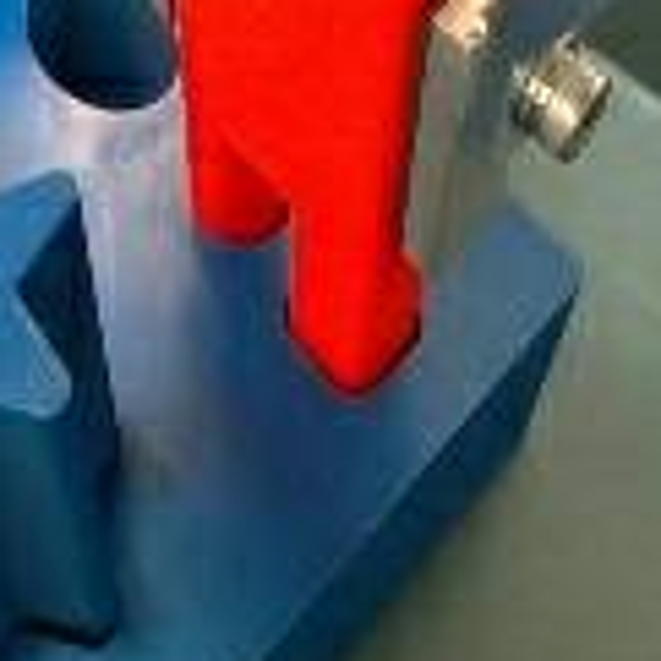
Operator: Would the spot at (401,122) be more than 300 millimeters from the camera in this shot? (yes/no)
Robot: No
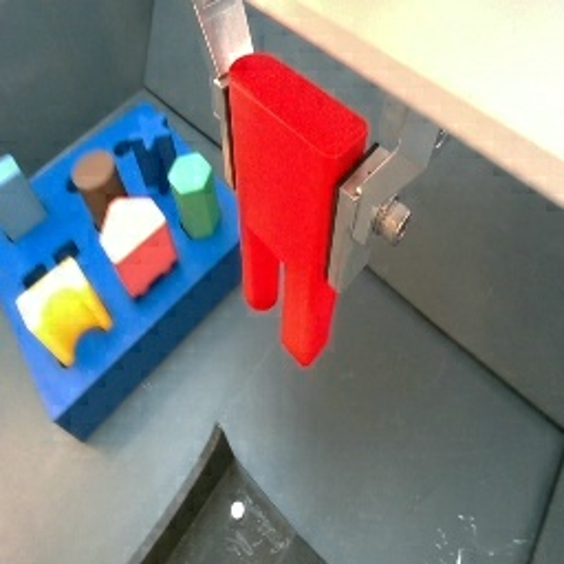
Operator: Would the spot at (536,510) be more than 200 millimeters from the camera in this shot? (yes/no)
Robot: Yes
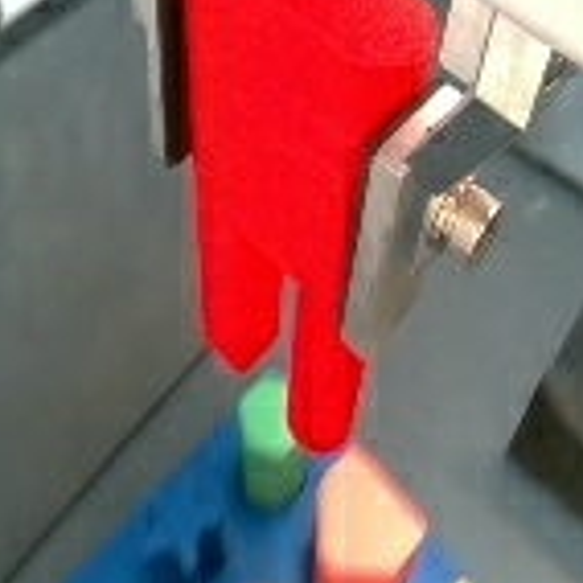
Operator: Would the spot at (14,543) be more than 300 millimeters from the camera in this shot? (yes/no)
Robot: Yes
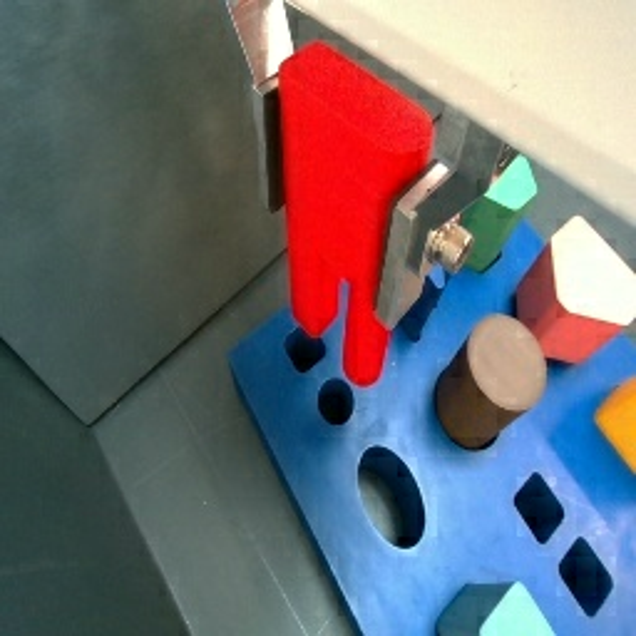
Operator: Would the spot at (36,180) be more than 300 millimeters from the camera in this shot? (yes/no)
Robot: No
